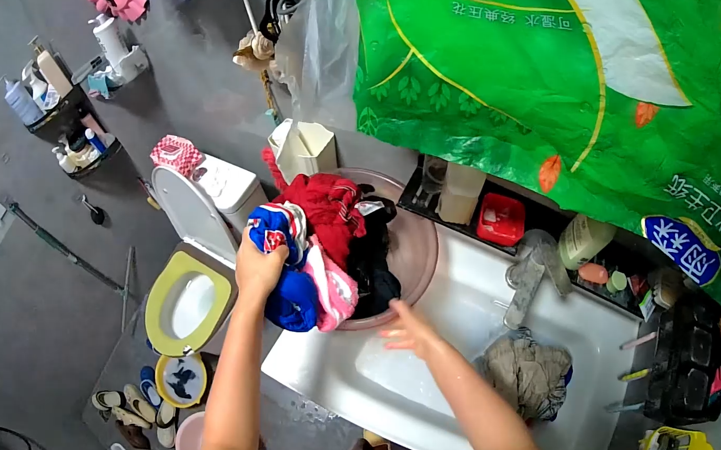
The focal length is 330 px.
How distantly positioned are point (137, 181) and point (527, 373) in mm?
1572

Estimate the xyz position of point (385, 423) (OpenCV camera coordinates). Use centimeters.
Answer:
(5.1, 38.1, 53.8)

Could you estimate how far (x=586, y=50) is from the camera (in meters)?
0.196

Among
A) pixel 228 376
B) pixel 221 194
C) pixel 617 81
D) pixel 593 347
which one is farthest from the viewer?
pixel 221 194

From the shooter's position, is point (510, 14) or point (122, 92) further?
point (122, 92)

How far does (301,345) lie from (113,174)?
3.403ft

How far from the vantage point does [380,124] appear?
376 millimetres

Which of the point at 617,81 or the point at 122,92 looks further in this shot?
the point at 122,92

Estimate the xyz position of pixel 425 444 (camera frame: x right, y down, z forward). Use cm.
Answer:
(12.9, 41.9, 50.8)

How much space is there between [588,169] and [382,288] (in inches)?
16.65

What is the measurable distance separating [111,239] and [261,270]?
51.32 inches

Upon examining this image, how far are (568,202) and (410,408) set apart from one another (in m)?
0.492

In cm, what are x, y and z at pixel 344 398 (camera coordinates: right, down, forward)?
(-2.9, 34.6, 57.7)

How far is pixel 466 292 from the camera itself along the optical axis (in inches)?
27.97

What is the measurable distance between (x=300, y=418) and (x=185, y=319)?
0.655 m

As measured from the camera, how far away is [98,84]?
0.668 meters

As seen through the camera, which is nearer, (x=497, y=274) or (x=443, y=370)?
(x=443, y=370)

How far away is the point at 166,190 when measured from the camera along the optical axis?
0.983m

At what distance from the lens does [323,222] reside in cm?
55.2

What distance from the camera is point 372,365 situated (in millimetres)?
700

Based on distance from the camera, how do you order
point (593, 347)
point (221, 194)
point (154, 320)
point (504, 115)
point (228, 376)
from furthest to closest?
point (154, 320) > point (221, 194) > point (593, 347) > point (228, 376) > point (504, 115)

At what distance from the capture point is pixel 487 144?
1.128 feet

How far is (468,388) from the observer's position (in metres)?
0.393
